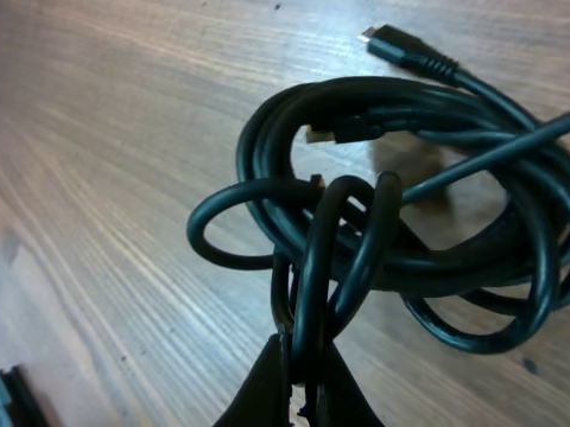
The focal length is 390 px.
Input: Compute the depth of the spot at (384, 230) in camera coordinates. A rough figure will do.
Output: Its depth is about 9 cm.
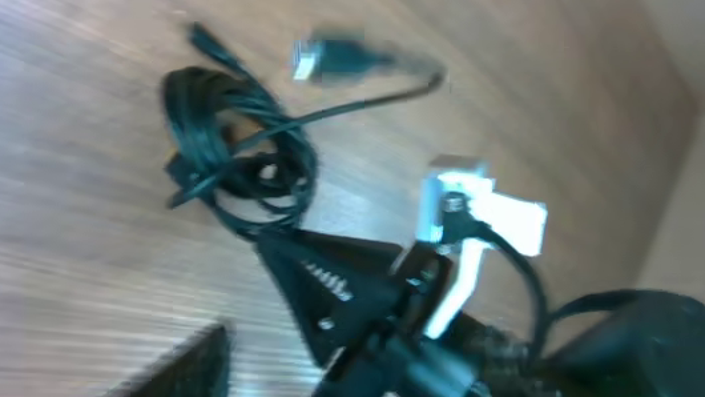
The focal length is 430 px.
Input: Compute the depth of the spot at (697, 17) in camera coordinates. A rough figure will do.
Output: Its depth is about 58 cm.
